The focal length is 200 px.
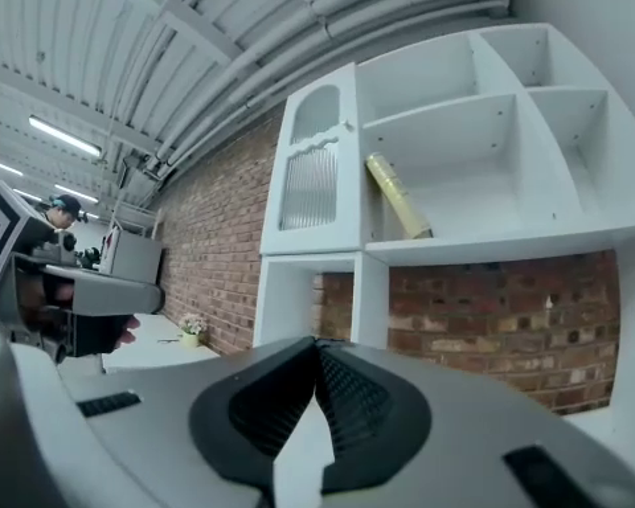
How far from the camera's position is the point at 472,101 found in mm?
308

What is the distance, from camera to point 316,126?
53.7 centimetres

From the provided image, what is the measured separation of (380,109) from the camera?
0.66 metres

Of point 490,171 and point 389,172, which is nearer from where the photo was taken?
point 389,172

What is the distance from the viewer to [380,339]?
1.651 ft

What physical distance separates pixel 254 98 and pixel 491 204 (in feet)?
5.35

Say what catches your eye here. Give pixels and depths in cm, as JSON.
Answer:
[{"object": "book", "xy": [396, 197], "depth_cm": 38.2}]

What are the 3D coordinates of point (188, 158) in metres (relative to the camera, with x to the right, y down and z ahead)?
(-1.743, -1.276, 2.235)

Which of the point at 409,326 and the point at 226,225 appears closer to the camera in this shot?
the point at 409,326

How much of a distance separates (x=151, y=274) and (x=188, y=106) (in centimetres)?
190.3

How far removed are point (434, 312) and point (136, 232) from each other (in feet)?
13.95

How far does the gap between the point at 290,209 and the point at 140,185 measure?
4.05 metres

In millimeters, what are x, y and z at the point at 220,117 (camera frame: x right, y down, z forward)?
(-860, -1200, 1429)

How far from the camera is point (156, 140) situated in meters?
2.12

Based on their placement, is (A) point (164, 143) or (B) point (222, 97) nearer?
(B) point (222, 97)

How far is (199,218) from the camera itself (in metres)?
1.61

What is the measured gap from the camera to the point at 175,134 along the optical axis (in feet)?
5.14

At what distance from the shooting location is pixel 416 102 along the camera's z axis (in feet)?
1.99
